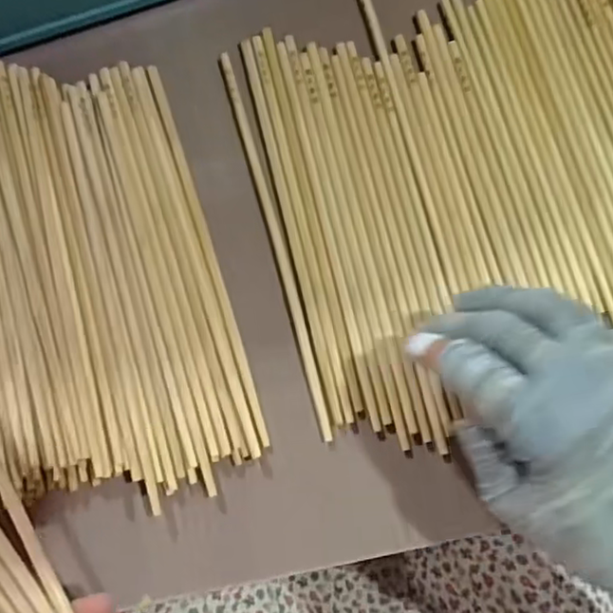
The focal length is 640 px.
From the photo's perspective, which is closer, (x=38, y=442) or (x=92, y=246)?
(x=38, y=442)

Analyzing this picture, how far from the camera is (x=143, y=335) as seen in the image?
34.5cm

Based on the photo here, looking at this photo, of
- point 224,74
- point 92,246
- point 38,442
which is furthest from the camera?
point 224,74

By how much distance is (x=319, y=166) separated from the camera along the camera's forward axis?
37.4 centimetres

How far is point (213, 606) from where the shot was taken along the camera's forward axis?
39.4cm

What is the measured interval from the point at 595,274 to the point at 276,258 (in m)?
0.174

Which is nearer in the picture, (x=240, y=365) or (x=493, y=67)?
(x=240, y=365)

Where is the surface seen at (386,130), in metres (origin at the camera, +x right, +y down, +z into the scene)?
(0.047, -0.103, 0.378)

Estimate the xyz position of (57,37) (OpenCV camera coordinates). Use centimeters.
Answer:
(-15.4, -16.6, 39.9)

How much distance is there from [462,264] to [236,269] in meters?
0.125

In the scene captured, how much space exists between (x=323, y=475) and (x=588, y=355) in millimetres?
146

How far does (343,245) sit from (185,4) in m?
0.196

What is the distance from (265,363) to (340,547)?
101mm

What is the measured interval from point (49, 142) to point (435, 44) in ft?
0.776

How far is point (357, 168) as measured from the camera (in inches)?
14.64

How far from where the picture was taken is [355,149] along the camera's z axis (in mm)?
375

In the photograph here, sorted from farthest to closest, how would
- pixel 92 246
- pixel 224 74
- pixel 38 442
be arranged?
pixel 224 74
pixel 92 246
pixel 38 442

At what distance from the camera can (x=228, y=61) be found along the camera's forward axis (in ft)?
1.299

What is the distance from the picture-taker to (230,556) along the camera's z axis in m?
0.324

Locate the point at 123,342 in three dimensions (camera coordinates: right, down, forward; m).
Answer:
(-0.097, 0.019, 0.343)

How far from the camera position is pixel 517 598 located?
37.3cm

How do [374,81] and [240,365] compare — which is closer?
[240,365]

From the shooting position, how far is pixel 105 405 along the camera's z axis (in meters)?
0.332
